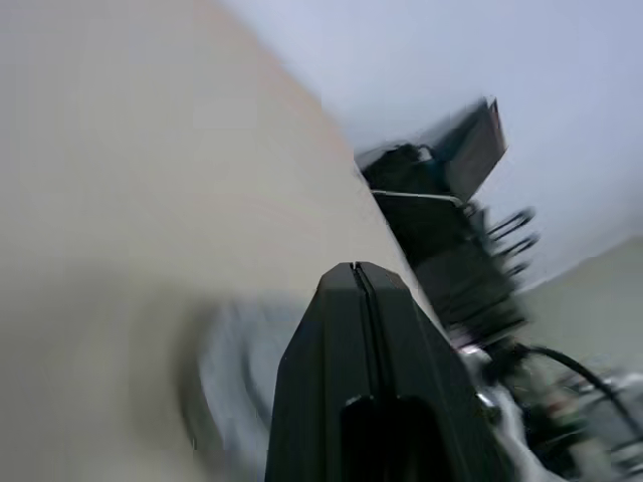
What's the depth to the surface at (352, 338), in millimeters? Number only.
65
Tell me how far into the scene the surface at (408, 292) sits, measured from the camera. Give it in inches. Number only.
3.0
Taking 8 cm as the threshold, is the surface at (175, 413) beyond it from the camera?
Yes.
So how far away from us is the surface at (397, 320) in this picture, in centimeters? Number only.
6.9
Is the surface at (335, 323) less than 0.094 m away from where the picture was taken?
Yes.
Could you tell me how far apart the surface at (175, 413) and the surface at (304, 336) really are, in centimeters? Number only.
11.8
